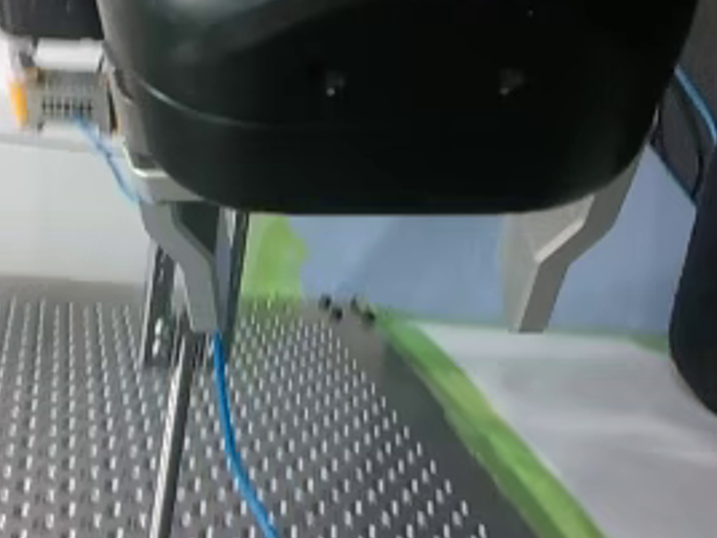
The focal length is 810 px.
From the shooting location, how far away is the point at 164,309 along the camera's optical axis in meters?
0.27

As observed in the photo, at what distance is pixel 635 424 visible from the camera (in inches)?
24.64

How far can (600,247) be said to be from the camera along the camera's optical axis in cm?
101.4

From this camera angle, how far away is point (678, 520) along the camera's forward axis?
0.49 meters

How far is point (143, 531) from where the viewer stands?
1.169 feet

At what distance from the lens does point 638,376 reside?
731mm

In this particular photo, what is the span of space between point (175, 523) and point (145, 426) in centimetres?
9.2

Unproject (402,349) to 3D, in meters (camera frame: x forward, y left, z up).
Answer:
(0.648, -0.035, -0.064)

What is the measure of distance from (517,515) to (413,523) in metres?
0.07

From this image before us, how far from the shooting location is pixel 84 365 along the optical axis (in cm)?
50.4

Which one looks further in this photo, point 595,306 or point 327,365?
point 595,306

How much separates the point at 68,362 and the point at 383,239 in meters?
0.54

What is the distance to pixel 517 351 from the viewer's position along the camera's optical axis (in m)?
0.71

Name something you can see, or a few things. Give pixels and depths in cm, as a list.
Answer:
- thin post [169, 472]: 28.7 cm

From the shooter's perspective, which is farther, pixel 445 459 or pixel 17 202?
pixel 17 202

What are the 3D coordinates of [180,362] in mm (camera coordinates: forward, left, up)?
(276, 61, -32)

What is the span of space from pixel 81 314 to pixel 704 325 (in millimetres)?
523
